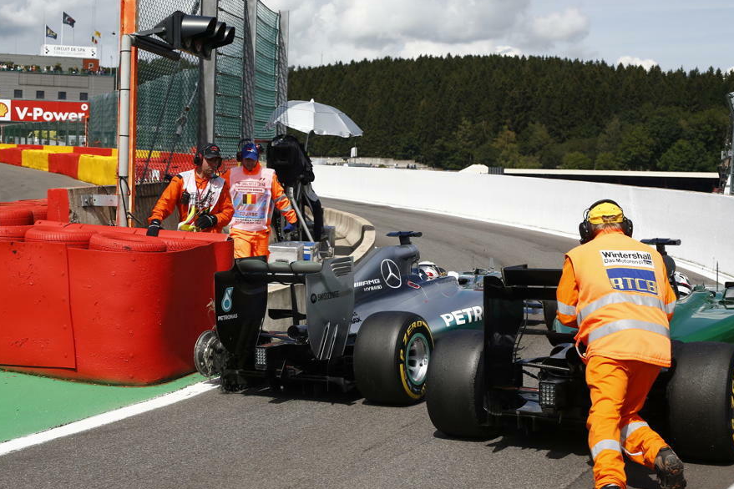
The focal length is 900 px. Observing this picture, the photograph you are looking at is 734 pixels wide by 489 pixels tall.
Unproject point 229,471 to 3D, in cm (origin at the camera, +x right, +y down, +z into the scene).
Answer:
(-72, 119, 471)

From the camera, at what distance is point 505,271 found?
5103 mm

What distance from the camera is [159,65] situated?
10009mm

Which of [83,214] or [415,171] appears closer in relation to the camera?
[83,214]

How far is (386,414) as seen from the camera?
19.4 feet

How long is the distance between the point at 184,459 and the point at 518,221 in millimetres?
19704

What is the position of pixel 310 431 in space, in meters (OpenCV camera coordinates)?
(-0.35, 1.14, 5.48)

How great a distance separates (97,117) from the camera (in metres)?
35.3

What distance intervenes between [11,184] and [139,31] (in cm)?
1858

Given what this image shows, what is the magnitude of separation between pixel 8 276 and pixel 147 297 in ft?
3.80

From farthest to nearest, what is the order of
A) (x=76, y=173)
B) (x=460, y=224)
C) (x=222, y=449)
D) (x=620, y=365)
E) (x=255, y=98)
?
(x=76, y=173) > (x=460, y=224) > (x=255, y=98) > (x=222, y=449) > (x=620, y=365)

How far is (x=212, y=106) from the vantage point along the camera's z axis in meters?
11.3

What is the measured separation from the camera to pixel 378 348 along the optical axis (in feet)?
19.5

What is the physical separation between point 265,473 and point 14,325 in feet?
9.86

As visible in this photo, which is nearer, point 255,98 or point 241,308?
point 241,308

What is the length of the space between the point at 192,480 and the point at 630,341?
227cm

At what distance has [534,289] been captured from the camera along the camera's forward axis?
5.23 meters

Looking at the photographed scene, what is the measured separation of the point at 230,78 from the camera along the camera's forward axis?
1218cm

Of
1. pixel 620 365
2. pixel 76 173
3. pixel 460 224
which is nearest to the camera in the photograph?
pixel 620 365

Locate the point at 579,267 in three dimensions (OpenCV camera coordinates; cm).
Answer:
(107, 12, 452)

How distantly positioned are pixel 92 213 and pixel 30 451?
519 cm

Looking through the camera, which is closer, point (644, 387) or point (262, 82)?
point (644, 387)

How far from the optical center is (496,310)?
516cm
